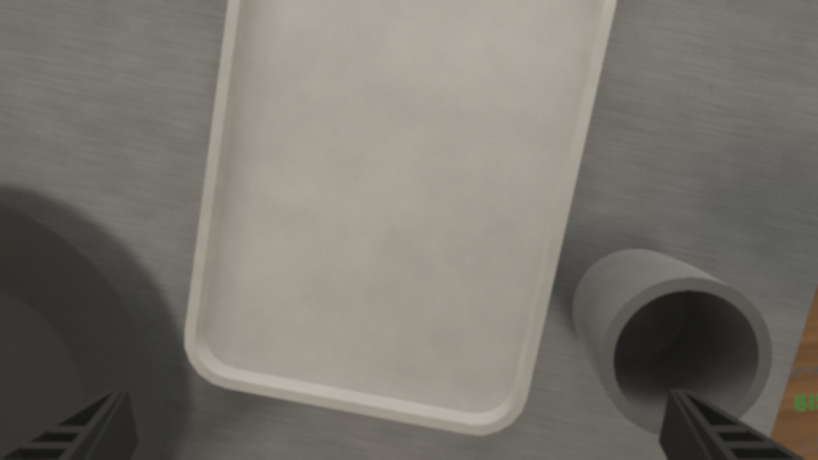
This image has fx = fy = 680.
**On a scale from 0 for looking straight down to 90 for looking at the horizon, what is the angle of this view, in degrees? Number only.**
10

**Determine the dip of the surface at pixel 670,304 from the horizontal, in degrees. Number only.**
0

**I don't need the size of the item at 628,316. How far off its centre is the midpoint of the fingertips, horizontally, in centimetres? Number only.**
10.0

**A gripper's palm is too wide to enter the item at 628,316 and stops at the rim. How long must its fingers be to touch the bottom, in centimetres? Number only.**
6.4

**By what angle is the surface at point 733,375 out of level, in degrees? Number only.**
90

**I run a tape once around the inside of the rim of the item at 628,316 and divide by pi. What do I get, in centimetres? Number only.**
5.1

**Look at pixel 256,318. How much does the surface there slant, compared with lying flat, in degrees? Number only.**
0

